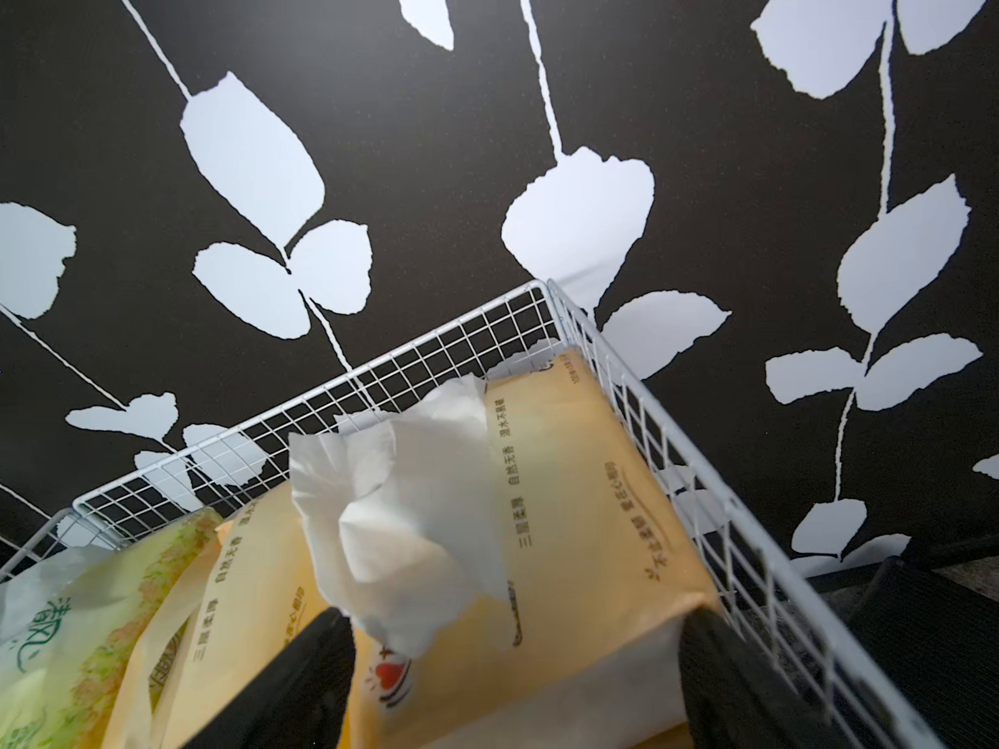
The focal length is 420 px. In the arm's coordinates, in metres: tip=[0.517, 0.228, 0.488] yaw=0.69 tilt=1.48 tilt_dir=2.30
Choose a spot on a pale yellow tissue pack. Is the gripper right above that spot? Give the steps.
Pale yellow tissue pack: at (49, 693)
Going straight down, the gripper lands at: (523, 639)
Error right in the image ≈ -0.168 m
Error up in the image ≈ 0.013 m (measured parallel to the ground, though from here the point appears below the landing spot)
Image right, in the arm's axes = (cos(yaw), sin(yaw)) = (cos(0.69), sin(0.69)) = (0.771, 0.637)
Image up, in the arm's axes = (-sin(yaw), cos(yaw)) = (-0.637, 0.771)
Move = error right * image right + error up * image up = -0.168 * (0.771, 0.637) + 0.013 * (-0.637, 0.771) = (-0.138, -0.097) m
Goal = tip + move = (0.517, 0.228) + (-0.138, -0.097) = (0.379, 0.131) m
Length of the move = sqrt((-0.138)^2 + (-0.097)^2) = 0.169 m
Lined up (within 0.02 m)? 0.169 >= 0.02, so no
